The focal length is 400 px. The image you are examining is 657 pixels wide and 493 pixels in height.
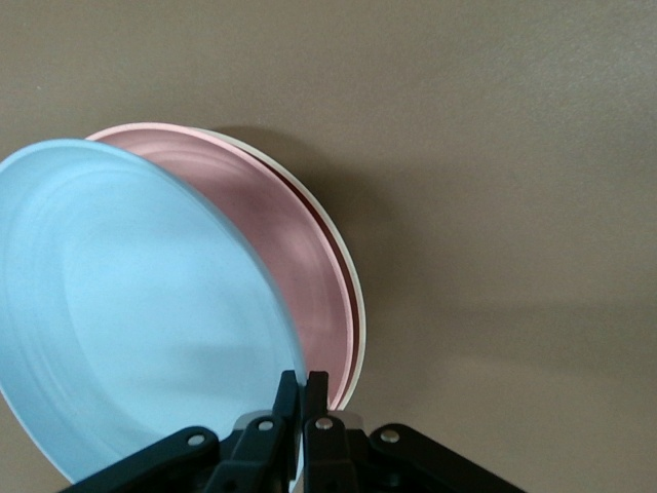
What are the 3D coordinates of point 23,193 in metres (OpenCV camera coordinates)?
(-0.135, -0.024, 0.173)

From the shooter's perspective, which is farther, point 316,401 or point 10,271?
point 10,271

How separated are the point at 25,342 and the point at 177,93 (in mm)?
160

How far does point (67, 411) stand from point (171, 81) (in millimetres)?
194

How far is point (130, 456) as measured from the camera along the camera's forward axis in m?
0.104

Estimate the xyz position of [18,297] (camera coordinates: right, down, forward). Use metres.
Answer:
(-0.161, 0.025, 0.203)

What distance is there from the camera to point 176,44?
0.225 metres

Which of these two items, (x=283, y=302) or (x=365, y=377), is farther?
(x=365, y=377)

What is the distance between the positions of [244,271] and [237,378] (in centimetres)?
5.7

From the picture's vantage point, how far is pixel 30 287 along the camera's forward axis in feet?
0.665

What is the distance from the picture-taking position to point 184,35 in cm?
22.2

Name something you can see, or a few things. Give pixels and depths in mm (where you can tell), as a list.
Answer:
- cream-beige plate (349, 282): 198 mm
- pale pink plate (298, 257)

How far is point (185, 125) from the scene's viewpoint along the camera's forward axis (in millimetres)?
236

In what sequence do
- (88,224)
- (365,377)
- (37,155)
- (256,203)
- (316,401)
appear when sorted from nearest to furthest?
(316,401), (37,155), (88,224), (256,203), (365,377)

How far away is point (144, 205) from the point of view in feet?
0.562

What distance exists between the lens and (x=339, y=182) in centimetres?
22.0

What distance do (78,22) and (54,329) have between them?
0.184 m

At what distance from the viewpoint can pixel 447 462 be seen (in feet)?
0.318
